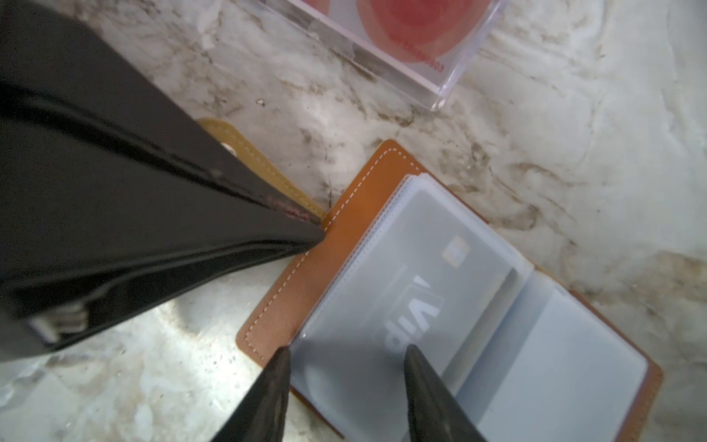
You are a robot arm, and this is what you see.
Query: If a printed copy of the photo were rotated by 180 degrees once, where would the yellowish strap at (244,149) be, right or left?
Result: right
Query: Would 'it's to the left of the grey card at (413,302)' be a correct hint for locating the yellowish strap at (244,149) in this photo?
Result: yes
